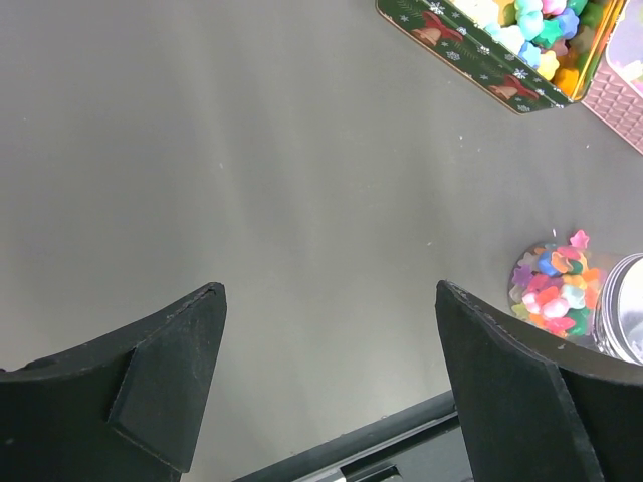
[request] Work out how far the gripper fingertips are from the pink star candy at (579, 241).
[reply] 35 centimeters
